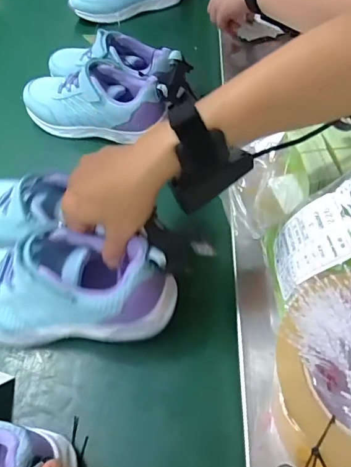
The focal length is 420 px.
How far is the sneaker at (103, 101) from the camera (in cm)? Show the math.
Edge pixels: (22, 93), (166, 107)
True span parallel to the image plane ≈ 19.3 cm
Apparent span = sqrt((166 - 22)^2 + (107 - 93)^2) = 145 px
Depth = focal length * true span / apparent span = 420 * 19.3 / 145 = 55.9 cm
